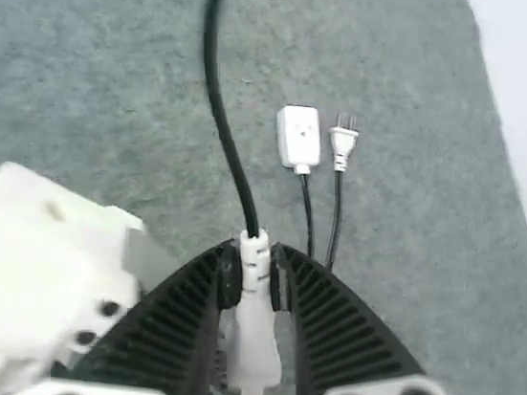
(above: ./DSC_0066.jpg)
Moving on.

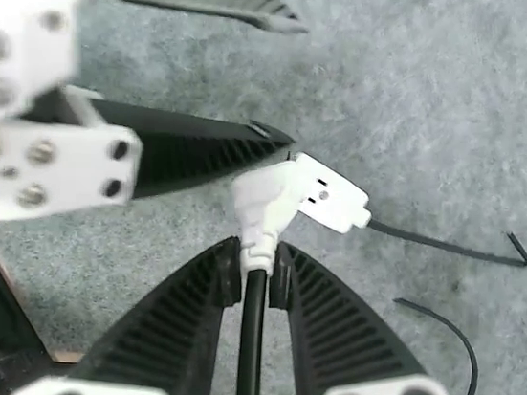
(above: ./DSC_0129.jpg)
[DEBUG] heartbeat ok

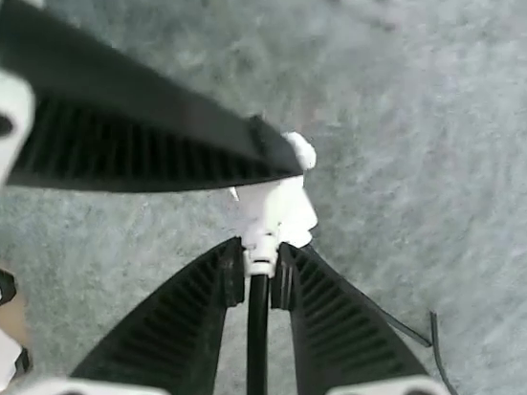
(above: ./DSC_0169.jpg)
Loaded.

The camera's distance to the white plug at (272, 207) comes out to 121 mm.
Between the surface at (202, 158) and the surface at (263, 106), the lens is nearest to the surface at (202, 158).
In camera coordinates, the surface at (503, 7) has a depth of 196 mm.
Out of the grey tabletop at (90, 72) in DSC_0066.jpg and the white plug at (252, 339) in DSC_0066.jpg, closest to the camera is the white plug.
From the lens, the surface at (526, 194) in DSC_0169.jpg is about 241 mm away.
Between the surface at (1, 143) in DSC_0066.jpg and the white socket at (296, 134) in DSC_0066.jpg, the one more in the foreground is the surface at (1, 143) in DSC_0066.jpg.
